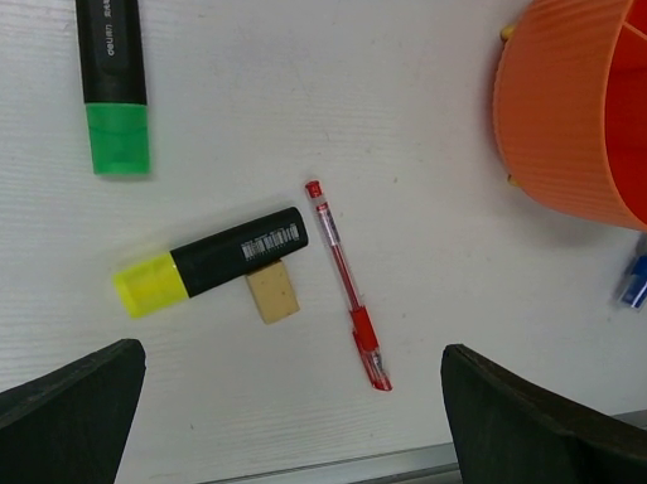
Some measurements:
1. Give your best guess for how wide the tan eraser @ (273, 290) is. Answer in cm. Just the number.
2.3
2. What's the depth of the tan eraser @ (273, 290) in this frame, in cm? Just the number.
27.7
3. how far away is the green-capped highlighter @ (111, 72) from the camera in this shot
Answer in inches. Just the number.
8.5
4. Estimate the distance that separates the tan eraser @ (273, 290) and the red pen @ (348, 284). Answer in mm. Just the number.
50
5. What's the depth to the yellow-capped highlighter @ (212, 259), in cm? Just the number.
25.6
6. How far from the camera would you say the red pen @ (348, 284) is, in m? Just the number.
0.301
